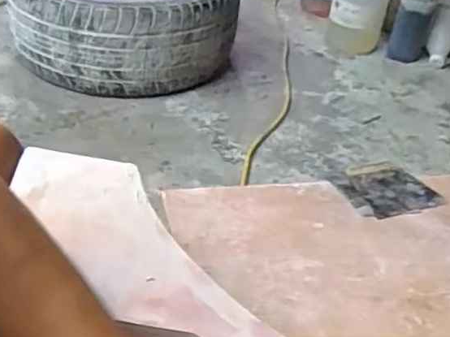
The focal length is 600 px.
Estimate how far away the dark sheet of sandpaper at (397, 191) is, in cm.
79.5
